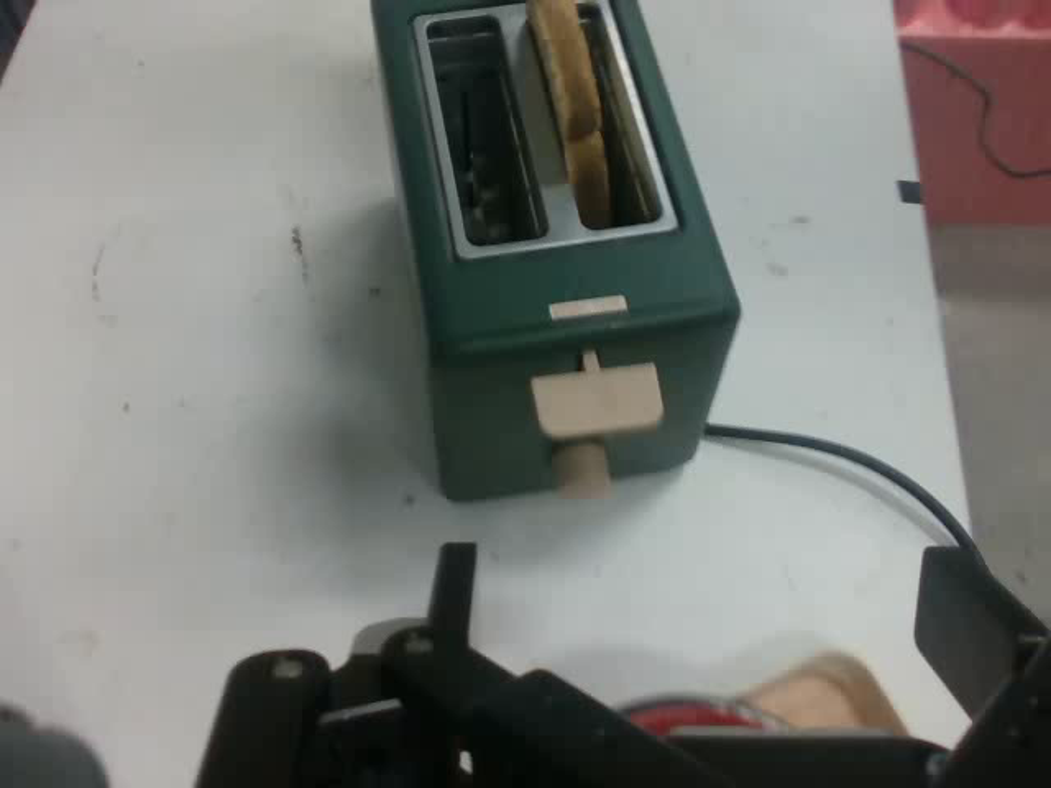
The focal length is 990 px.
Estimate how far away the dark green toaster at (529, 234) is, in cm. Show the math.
Real span ≈ 12.2 cm
Opposite edges: (414, 251), (706, 209)
Span in the image = √((706 - 414)² + (251 - 209)²) = 295 px
Distance = focal length × real span / span in the image = 990 × 12.2 / 295 = 40.9 cm
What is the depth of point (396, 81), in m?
0.451
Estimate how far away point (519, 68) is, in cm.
46.0
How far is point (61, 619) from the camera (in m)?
0.491
